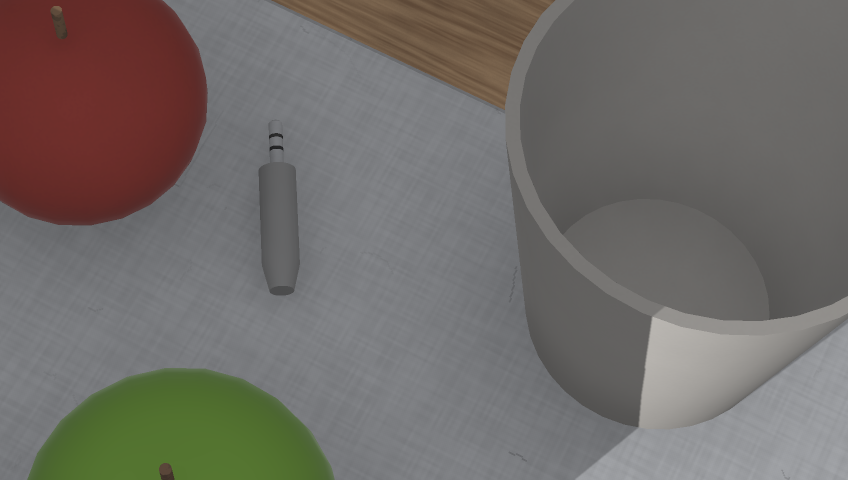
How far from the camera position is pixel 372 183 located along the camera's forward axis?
18.26 inches

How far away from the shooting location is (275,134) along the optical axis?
1.513 feet

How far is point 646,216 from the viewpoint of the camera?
1.507ft

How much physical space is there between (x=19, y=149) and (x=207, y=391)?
0.08m

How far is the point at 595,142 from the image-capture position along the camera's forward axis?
433 millimetres

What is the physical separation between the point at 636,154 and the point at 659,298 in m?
0.04

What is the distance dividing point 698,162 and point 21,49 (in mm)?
164

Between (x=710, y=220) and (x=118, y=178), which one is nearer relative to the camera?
(x=118, y=178)

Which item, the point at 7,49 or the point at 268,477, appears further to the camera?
the point at 7,49

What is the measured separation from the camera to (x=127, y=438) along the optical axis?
367 millimetres

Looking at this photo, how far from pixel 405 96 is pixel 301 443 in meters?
0.13

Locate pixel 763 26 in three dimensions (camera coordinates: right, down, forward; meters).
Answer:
(0.075, -0.047, 0.401)

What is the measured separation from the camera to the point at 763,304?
1.478 feet

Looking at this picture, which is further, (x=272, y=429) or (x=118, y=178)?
(x=118, y=178)

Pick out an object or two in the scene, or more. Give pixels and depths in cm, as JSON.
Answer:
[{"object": "cup", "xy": [679, 197], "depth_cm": 45.9}]

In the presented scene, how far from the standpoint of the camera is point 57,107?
408mm

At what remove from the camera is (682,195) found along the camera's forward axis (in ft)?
1.50

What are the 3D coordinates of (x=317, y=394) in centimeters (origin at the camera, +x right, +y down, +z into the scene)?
(-2.6, 3.7, 43.9)
